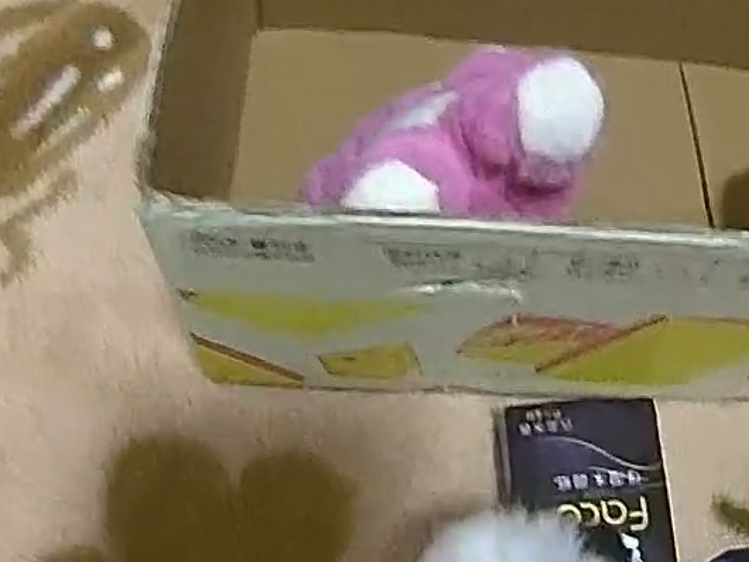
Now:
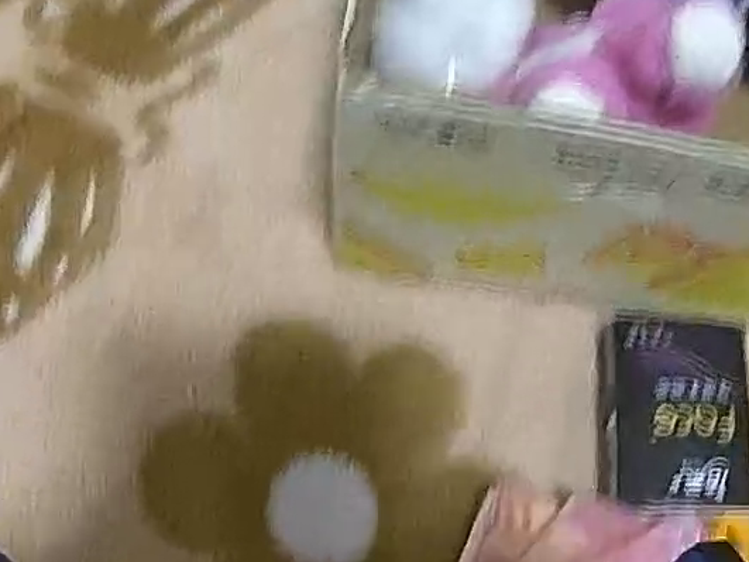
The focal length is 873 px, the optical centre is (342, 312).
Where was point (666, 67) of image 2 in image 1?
[514, 140]
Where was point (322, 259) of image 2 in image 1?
[190, 373]
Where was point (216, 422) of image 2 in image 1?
[88, 556]
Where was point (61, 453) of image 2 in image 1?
out of view
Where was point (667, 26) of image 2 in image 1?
[512, 94]
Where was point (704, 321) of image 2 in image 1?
[610, 397]
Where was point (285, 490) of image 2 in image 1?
out of view
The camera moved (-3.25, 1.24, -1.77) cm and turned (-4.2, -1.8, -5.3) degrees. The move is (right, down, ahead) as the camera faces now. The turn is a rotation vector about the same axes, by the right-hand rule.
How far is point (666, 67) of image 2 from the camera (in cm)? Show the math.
Match in image 1: (514, 140)
Lens distortion: too large to triangulate
Estimated depth ≈ 19.2 cm
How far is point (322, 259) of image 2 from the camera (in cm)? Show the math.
Match in image 1: (190, 373)
Lens distortion: small
Without the rotation = (190, 373) rotated by (4.2, 1.8, 5.3) degrees = (216, 296)
Disparity in x = 216 − 322 = -106 px
Pixels from centre = 216 − 342 = -126 px
Depth = (focal length × move right − pixels from centre × move ahead) / disparity = (873 × (-3.25) − (-126) × (-1.77)) / (-106) = (-2837.25 − 223.02) / (-106) = -3060.27 / (-106) = 28.9 cm
